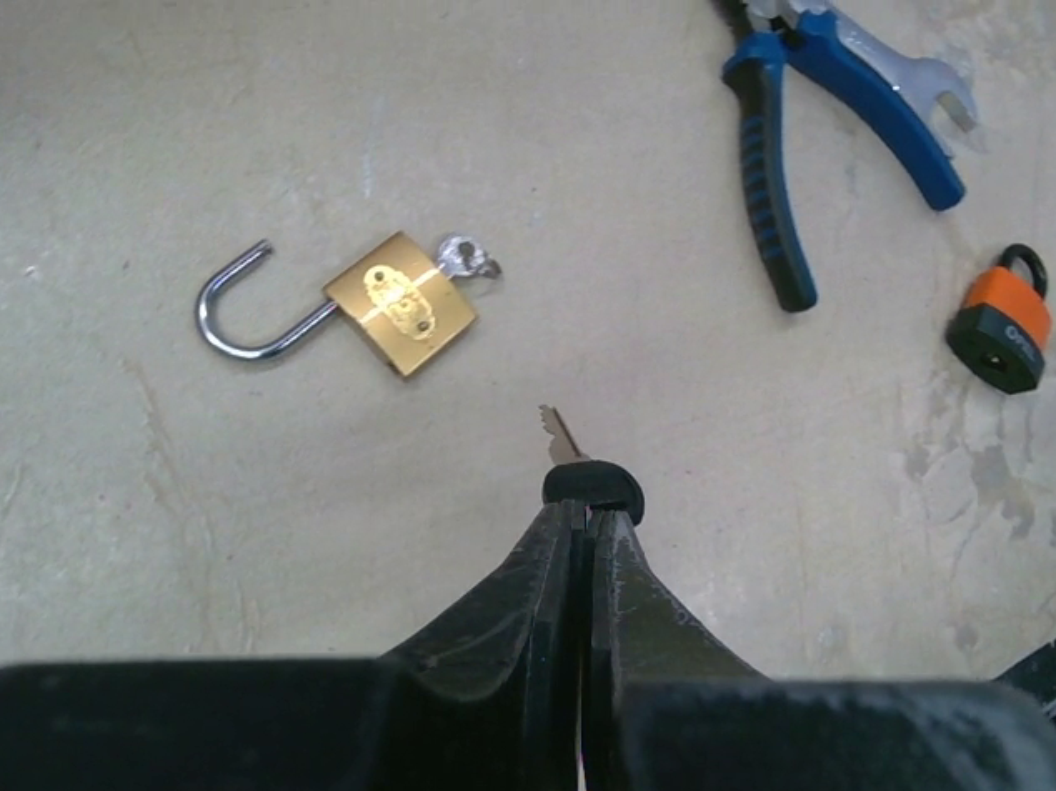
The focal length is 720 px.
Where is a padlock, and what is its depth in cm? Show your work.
Pixel: (1001, 325)
Opposite edges: (967, 293), (1048, 337)
Span in the image = sqrt((1048 - 967)^2 + (337 - 293)^2) = 92 px
True span ≈ 4.2 cm
Depth = focal length * true span / span in the image = 720 * 4.2 / 92 = 32.9 cm
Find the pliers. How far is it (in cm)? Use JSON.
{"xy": [775, 34], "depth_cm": 28.1}
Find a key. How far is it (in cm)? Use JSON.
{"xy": [555, 425], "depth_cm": 24.9}
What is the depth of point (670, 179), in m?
0.278
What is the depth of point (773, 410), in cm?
28.6
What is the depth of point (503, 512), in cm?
23.8
